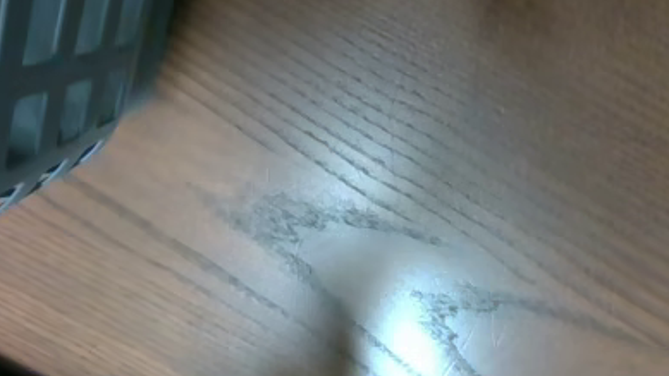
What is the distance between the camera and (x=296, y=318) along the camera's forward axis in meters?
0.29

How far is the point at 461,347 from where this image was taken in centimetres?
27.0

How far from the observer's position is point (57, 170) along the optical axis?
0.700ft

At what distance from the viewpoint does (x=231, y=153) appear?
0.890 ft

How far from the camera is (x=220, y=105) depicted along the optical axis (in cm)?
26.5

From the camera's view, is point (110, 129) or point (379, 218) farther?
point (379, 218)

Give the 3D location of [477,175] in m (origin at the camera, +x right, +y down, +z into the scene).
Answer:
(0.063, -0.005, 0.242)

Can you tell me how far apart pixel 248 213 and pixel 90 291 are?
111 millimetres

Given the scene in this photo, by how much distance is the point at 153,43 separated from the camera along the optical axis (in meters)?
0.24

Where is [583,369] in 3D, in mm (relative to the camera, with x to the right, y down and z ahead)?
(121, 89, 255)

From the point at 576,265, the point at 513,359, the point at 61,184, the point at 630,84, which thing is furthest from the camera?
the point at 61,184

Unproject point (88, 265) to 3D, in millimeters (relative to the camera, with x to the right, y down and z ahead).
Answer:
(-131, 42, 316)

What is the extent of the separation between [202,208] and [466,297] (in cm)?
13.7

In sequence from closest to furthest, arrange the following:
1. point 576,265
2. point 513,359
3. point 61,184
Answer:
point 576,265, point 513,359, point 61,184

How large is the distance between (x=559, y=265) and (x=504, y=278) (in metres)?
0.03

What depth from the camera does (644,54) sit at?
20.9cm

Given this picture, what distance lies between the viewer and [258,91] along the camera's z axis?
0.26 m

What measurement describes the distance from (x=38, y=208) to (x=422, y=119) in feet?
0.69

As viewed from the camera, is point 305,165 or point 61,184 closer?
point 305,165

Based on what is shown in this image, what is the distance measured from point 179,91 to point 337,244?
0.10 meters

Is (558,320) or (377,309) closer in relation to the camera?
(558,320)

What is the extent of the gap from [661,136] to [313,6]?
15.3 centimetres

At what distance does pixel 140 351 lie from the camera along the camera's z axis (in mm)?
326
